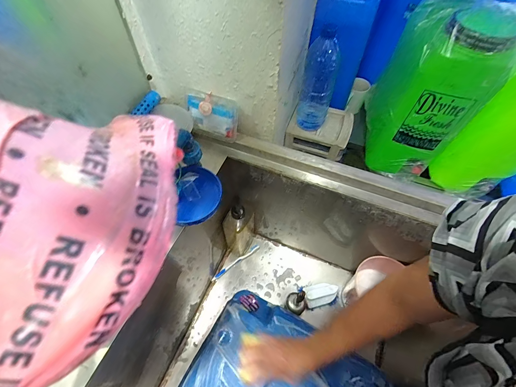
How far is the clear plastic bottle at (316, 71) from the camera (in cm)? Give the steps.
Edge pixels: (330, 24), (310, 131)
True size parallel to the image plane ~ 25.5 cm
Apparent size = sqrt((330 - 310)**2 + (131 - 24)**2) = 109 px
Focal length ~ 260 px
Depth = focal length * true size / apparent size = 260 * 25.5 / 109 = 60.8 cm
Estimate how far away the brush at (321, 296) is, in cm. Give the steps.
Edge pixels: (305, 297), (339, 289)
True size parallel to the image plane ~ 10.2 cm
Apparent size = sqrt((339 - 305)**2 + (297 - 289)**2) = 35 px
Depth = focal length * true size / apparent size = 260 * 10.2 / 35 = 75.8 cm
